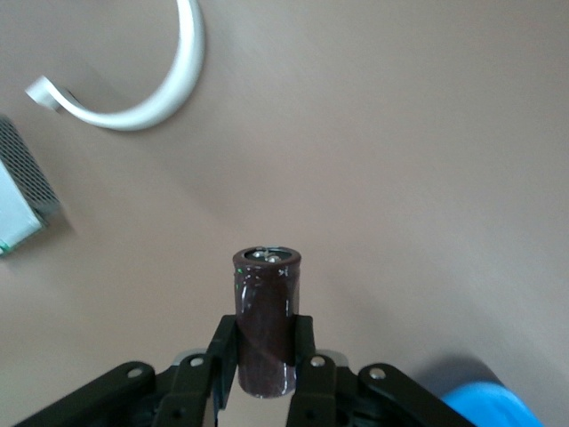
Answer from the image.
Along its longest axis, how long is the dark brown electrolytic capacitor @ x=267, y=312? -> 6 cm.
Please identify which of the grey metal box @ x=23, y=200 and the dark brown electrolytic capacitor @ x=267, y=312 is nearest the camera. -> The dark brown electrolytic capacitor.
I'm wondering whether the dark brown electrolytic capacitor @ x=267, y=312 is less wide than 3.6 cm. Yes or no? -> Yes.
